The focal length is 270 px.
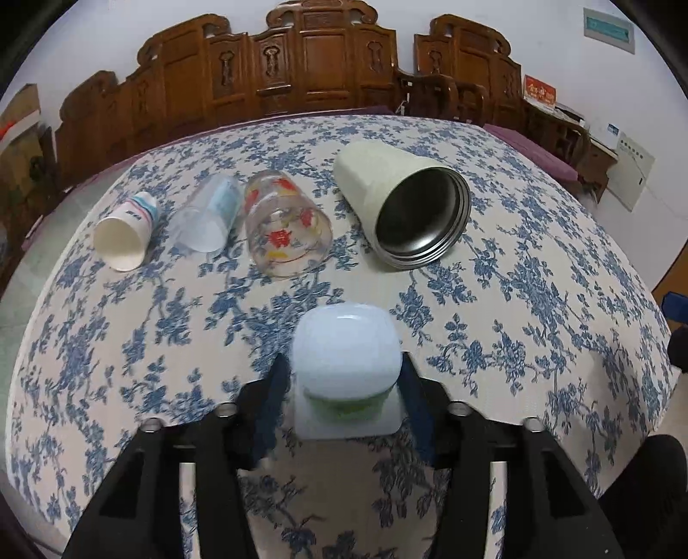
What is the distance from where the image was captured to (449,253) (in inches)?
9.26

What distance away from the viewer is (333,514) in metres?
0.107

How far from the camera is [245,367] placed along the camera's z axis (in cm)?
16.4

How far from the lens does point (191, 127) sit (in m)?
0.953

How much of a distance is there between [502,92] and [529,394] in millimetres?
1657

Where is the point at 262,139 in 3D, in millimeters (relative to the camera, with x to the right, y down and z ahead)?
(-164, -310, 452)

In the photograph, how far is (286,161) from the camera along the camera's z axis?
0.368m

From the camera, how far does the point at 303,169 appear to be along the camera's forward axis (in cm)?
33.9

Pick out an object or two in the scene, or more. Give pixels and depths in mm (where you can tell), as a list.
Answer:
- flower-print glass [286,226]
- clear plastic cup [209,219]
- small green cup [346,357]: 105 mm
- large cream steel tumbler [404,211]: 223 mm
- paper cup [125,239]: 204 mm
- blue-flowered tablecloth [538,301]: 197 mm

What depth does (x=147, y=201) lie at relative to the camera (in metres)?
0.240

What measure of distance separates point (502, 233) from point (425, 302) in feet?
0.503

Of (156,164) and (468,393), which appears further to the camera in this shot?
(156,164)

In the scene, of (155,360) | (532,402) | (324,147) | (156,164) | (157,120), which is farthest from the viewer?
(157,120)

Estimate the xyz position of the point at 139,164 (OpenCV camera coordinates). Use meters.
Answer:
(-0.518, -0.325, 0.458)

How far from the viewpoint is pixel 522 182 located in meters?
0.359

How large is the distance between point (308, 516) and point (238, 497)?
0.320 ft

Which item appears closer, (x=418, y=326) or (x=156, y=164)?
(x=418, y=326)

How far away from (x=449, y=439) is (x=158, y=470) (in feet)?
0.277
